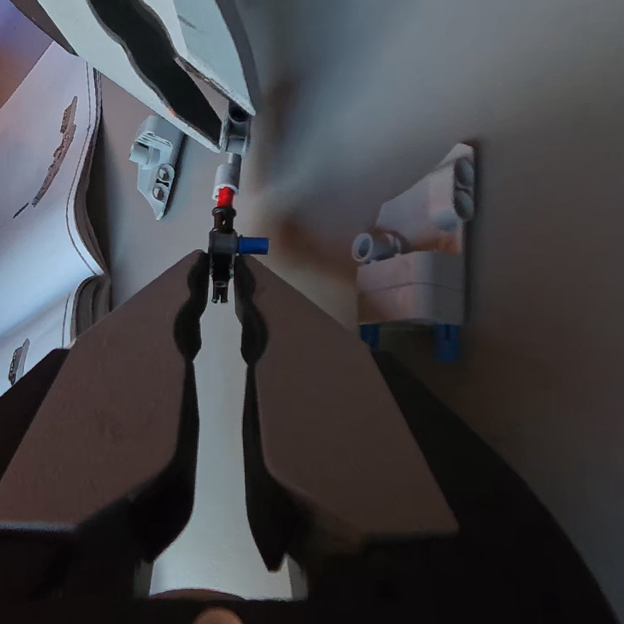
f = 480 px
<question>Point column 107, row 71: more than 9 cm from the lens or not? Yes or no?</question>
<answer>Yes</answer>
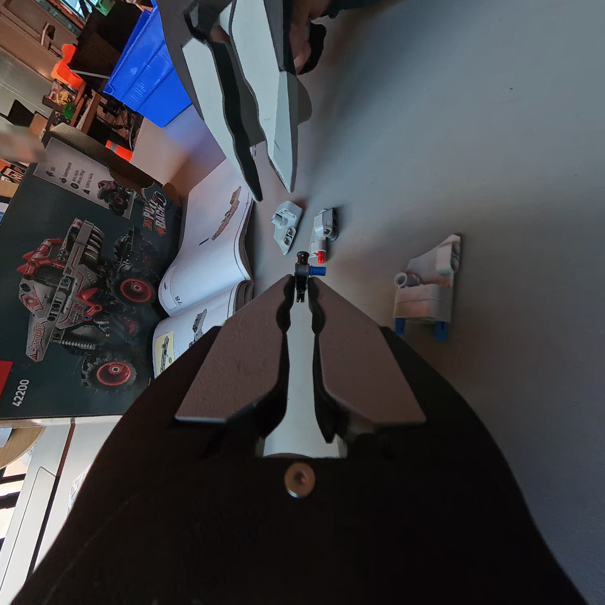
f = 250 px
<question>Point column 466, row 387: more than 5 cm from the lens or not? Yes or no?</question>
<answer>Yes</answer>
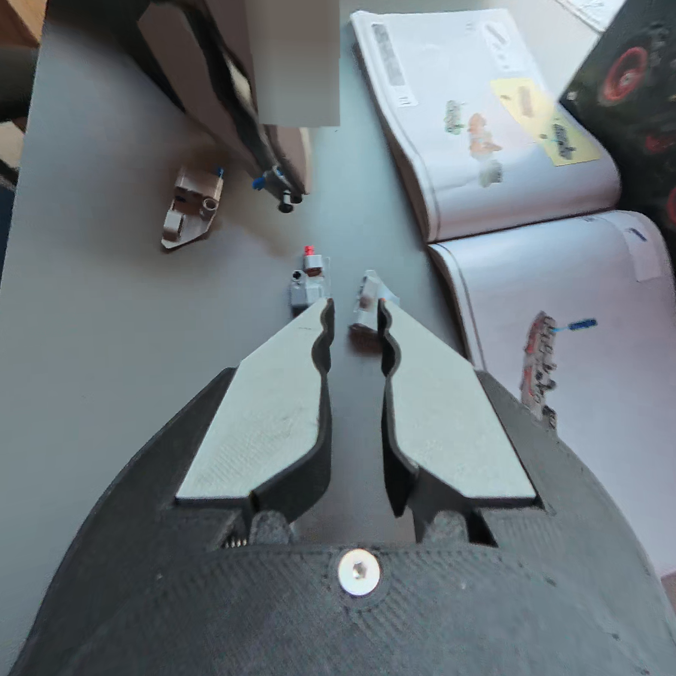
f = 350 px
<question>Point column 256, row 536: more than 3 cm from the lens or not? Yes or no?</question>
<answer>Yes</answer>
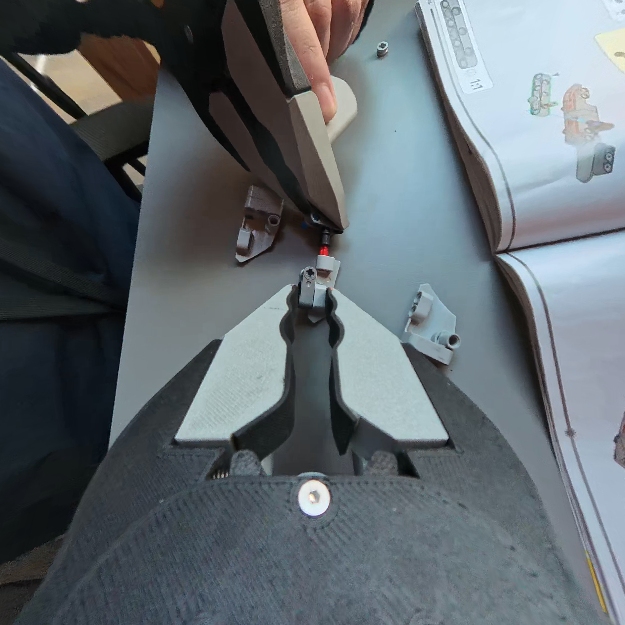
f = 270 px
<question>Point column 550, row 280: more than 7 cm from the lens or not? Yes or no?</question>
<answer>Yes</answer>
